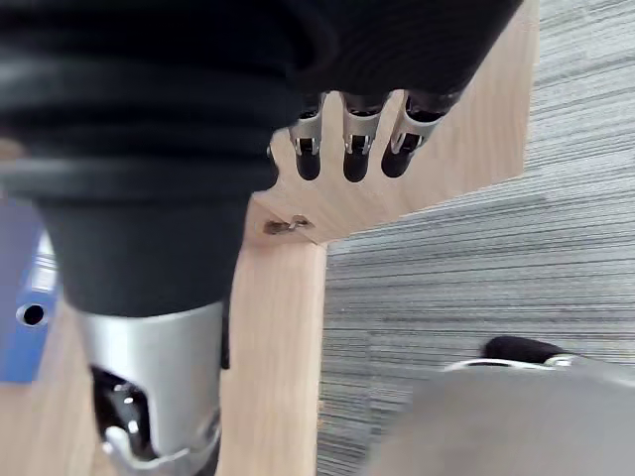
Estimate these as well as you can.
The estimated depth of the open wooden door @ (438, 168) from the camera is 0.456 metres.
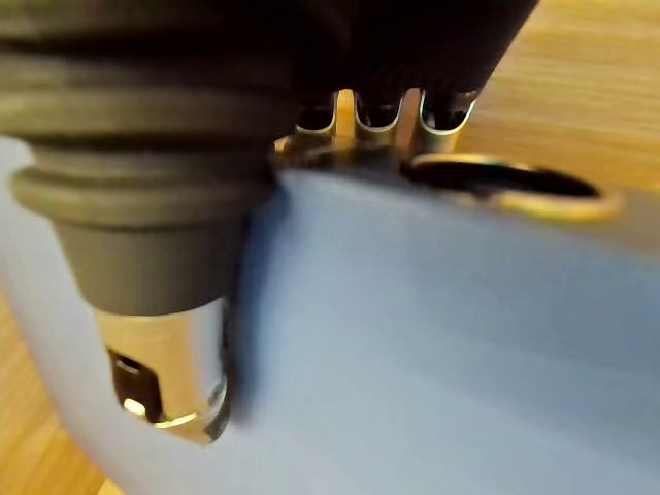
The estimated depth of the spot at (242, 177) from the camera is 0.063 metres.
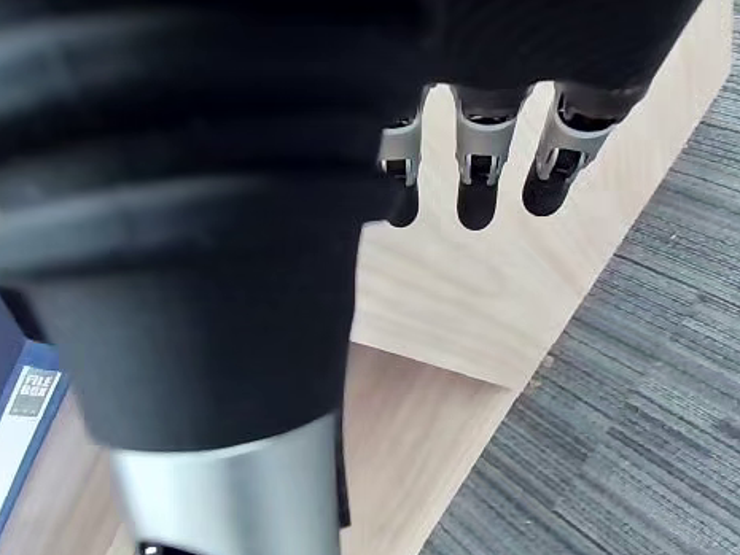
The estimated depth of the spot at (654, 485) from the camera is 0.486 metres.
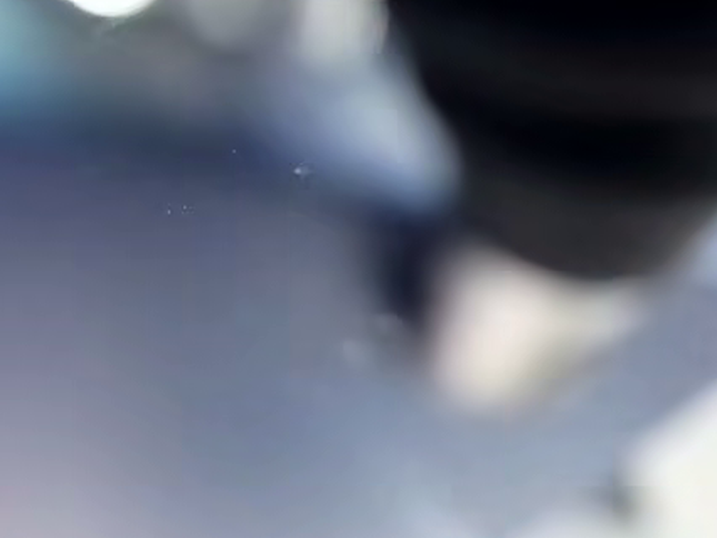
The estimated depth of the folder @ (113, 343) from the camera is 0.154 metres.
